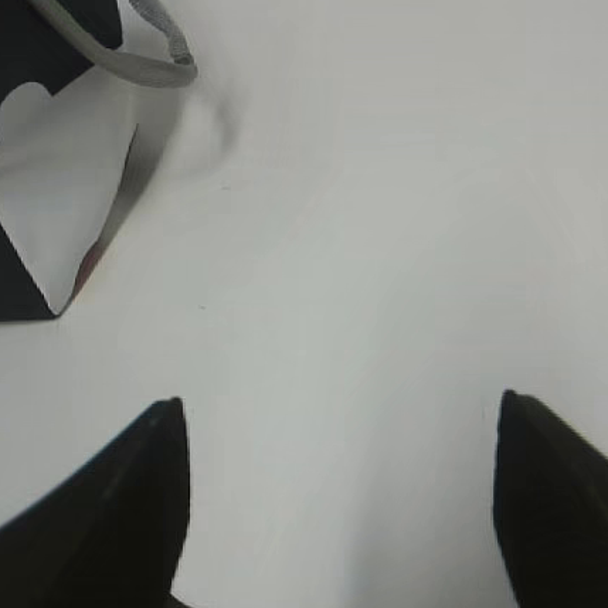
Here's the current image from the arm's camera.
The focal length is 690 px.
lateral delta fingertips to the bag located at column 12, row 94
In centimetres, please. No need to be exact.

Left 16 centimetres.

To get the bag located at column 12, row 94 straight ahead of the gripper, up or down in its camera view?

Up.

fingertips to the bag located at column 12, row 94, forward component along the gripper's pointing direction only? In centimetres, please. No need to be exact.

28 centimetres.

